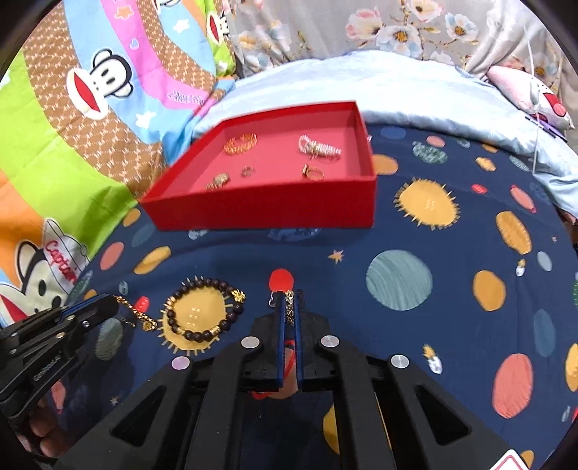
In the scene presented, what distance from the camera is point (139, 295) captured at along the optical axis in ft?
0.602

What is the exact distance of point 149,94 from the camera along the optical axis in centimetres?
40.8

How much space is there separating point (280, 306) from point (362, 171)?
0.595 ft

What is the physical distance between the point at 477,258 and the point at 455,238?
2.8 centimetres

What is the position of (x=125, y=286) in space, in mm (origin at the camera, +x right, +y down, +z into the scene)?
(-171, 45, 184)

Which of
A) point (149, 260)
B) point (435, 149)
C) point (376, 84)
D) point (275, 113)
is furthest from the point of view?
point (376, 84)

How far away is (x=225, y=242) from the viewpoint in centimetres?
20.4

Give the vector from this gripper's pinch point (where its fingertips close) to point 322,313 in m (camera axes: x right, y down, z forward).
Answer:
(0.020, 0.010, 0.015)

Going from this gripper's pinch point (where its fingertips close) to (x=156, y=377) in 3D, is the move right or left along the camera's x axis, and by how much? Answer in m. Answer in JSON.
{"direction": "left", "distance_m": 0.045}

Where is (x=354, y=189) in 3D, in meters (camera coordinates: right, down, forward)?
(0.046, -0.038, 0.153)

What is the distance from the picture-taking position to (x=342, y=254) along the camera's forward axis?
0.169 m

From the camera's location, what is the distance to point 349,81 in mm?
463

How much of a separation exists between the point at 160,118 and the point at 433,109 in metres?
0.575

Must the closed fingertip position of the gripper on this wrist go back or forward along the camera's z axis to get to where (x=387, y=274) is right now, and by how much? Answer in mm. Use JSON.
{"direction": "forward", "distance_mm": 21}

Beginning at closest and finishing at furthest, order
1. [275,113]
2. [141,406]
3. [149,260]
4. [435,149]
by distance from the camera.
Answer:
1. [141,406]
2. [149,260]
3. [435,149]
4. [275,113]

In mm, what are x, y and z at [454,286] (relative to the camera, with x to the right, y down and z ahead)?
(121, 32, 131)

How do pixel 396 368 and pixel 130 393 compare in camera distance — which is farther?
pixel 130 393

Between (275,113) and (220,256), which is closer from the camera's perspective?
(220,256)

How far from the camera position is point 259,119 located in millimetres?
342

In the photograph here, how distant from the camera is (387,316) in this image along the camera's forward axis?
132 mm

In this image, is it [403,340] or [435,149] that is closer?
[403,340]

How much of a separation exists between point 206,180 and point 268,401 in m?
0.285

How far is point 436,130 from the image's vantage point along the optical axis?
0.932ft

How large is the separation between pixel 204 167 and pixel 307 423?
1.134 feet

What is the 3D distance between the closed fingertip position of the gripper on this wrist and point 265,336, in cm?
4.6

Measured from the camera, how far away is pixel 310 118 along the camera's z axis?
0.328 m

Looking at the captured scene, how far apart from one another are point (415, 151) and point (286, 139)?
0.651 feet
